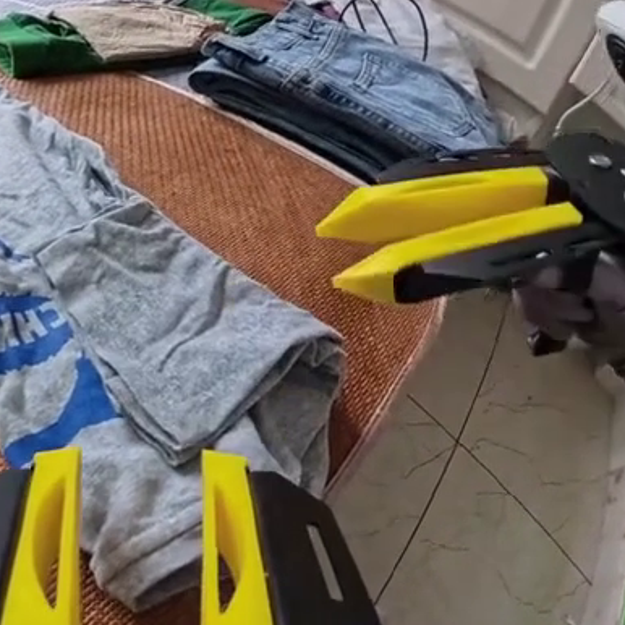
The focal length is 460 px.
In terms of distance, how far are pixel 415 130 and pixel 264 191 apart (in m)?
0.333

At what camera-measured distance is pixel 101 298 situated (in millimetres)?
454

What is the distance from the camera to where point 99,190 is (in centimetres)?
58.8

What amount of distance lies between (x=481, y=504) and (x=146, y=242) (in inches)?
66.92

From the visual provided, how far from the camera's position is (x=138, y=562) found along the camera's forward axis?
27.1 centimetres

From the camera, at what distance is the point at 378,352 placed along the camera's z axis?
608mm

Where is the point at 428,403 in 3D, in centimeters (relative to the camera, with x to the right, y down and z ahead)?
(49.2, 35.1, 192.9)

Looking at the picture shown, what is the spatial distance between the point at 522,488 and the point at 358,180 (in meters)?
1.676

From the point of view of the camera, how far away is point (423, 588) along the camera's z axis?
4.510 ft

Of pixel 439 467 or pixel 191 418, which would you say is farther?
pixel 439 467

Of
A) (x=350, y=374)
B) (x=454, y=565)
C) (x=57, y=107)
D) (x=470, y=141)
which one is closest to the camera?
(x=350, y=374)

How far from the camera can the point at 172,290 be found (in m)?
0.499

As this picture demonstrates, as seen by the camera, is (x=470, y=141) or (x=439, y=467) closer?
(x=470, y=141)

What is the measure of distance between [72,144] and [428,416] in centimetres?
163.4

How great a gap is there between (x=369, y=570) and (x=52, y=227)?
131.7 centimetres

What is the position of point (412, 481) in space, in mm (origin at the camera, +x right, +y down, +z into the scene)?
(389, 581, 1629)

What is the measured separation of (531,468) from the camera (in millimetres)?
2034

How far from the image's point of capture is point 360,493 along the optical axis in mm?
1474

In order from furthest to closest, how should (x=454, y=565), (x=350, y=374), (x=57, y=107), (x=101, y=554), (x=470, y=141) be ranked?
1. (x=454, y=565)
2. (x=470, y=141)
3. (x=57, y=107)
4. (x=350, y=374)
5. (x=101, y=554)

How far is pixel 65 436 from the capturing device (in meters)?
0.330

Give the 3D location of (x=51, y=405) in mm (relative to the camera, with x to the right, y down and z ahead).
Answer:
(-226, 74, 350)

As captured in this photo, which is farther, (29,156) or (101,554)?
(29,156)

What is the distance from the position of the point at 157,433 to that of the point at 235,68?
744 mm
